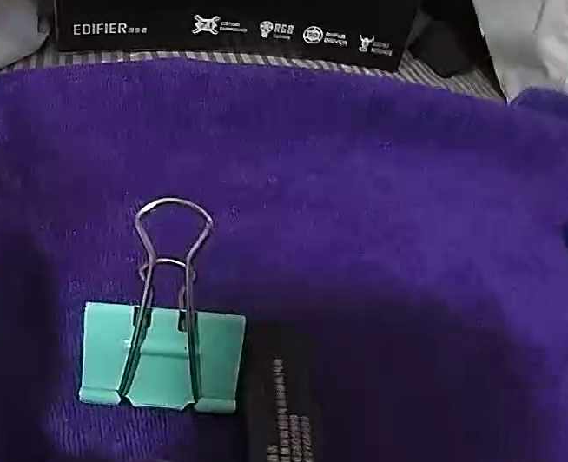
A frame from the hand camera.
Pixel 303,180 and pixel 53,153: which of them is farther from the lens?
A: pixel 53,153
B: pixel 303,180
B
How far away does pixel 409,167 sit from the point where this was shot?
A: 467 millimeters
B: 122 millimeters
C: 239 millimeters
C
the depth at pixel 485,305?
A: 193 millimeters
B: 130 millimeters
A
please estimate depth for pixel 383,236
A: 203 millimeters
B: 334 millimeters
A
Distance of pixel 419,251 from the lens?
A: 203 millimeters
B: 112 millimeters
A
